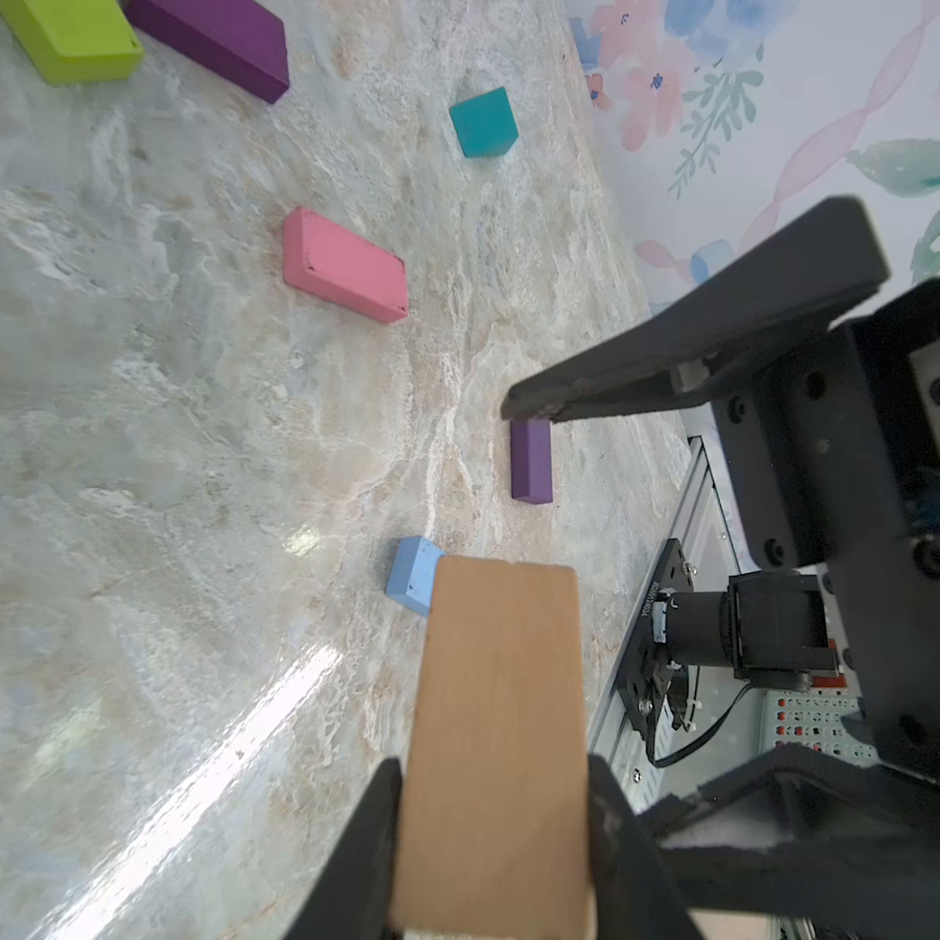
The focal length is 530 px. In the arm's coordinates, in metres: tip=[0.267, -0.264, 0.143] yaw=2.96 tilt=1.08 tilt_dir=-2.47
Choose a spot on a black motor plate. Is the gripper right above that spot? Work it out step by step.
Black motor plate: at (653, 605)
Where the gripper would land: (492, 776)
Gap right in the image ≈ 0.402 m
Gap up in the image ≈ 0.043 m
Image right, in the arm's axes = (cos(yaw), sin(yaw)) = (cos(2.96), sin(2.96)) = (-0.984, 0.181)
Image up, in the arm's axes = (-sin(yaw), cos(yaw)) = (-0.181, -0.984)
Move = gap right * image right + gap up * image up = 0.402 * (-0.984, 0.181) + 0.043 * (-0.181, -0.984) = (-0.403, 0.030) m
Goal = tip + move = (0.267, -0.264) + (-0.403, 0.030) = (-0.136, -0.234) m
Length of the move = sqrt((-0.403)^2 + 0.030^2) = 0.404 m
Lined up (within 0.02 m)? 0.404 >= 0.02, so no
